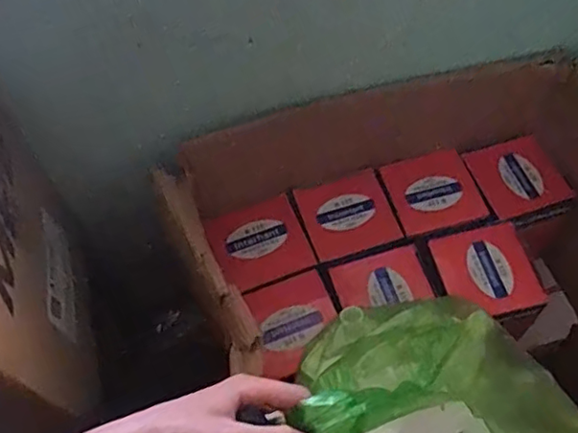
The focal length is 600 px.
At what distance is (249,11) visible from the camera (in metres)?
0.595

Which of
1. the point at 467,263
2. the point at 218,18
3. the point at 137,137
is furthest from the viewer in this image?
the point at 467,263

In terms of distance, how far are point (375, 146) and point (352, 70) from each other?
0.452ft

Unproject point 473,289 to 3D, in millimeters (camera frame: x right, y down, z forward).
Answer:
(231, 92, 736)

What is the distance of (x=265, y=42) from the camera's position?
630mm

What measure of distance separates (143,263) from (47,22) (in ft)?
0.941

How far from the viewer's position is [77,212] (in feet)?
2.253

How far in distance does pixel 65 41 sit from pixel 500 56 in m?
0.490

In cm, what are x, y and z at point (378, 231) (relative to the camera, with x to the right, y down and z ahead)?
(11.8, 2.0, 78.7)

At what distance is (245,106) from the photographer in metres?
0.685

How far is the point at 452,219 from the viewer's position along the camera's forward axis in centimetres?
79.2

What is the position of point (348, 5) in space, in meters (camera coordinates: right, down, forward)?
(0.062, -0.219, 0.616)

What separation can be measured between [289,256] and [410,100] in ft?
0.829

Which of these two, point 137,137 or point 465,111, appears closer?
point 137,137

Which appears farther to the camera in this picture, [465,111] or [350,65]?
[465,111]

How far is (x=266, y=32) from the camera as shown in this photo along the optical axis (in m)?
0.620

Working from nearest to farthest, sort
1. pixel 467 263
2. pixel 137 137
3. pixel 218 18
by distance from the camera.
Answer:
pixel 218 18 → pixel 137 137 → pixel 467 263

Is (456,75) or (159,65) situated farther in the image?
(456,75)

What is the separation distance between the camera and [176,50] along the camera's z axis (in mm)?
609

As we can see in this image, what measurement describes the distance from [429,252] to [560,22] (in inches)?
12.48

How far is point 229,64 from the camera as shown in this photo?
640 millimetres

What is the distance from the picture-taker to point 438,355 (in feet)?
1.730

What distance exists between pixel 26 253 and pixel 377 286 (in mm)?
410
